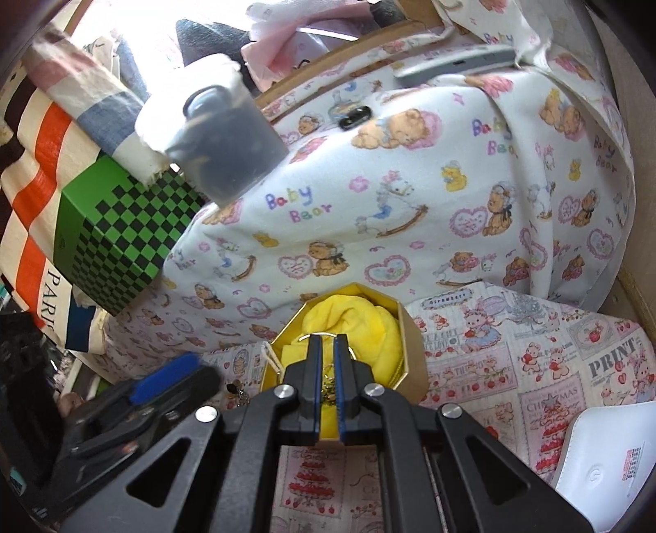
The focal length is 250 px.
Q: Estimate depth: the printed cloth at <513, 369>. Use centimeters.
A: 12.4
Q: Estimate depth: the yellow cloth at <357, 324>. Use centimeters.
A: 18.8
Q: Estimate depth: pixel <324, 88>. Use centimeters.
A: 18.4
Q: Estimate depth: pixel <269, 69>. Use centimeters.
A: 23.0
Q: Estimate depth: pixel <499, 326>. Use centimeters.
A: 14.9
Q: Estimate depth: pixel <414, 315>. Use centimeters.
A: 19.7
